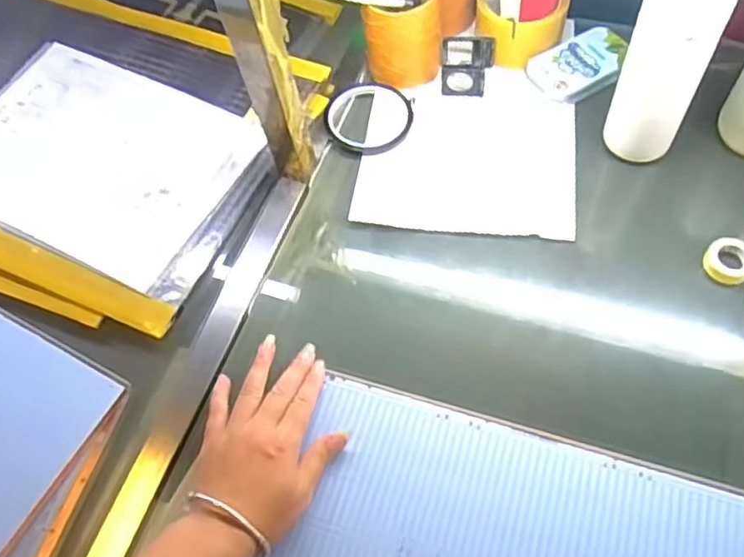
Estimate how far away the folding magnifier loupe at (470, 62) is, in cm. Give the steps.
Edge pixels: (467, 35), (467, 96)
Actual size ≈ 6.4 cm
Size in pixels = 96 - 35 = 61 px
Focal length ≈ 630 px
Depth = focal length × actual size / size in pixels = 630 × 6.4 / 61 = 66.1 cm
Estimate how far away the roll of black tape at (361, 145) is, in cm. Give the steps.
Edge pixels: (322, 118), (414, 118)
Actual size ≈ 9.7 cm
Size in pixels = 414 - 322 = 92 px
Depth = focal length × actual size / size in pixels = 630 × 9.7 / 92 = 66.4 cm
